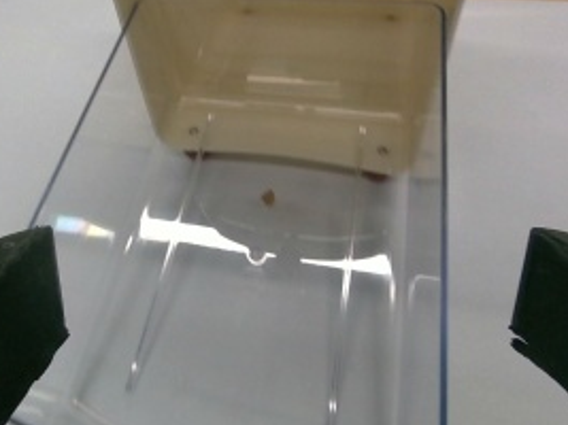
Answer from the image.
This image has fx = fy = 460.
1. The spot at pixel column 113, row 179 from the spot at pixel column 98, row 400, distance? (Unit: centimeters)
11.7 cm
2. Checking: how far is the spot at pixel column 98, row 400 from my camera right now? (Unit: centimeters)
17.3 cm
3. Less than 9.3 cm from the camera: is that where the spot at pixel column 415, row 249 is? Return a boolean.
false
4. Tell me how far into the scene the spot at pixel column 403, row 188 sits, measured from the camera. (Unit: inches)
9.2 in
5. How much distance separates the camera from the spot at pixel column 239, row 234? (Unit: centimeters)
22.0 cm
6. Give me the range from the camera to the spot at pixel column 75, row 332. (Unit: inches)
7.5 in
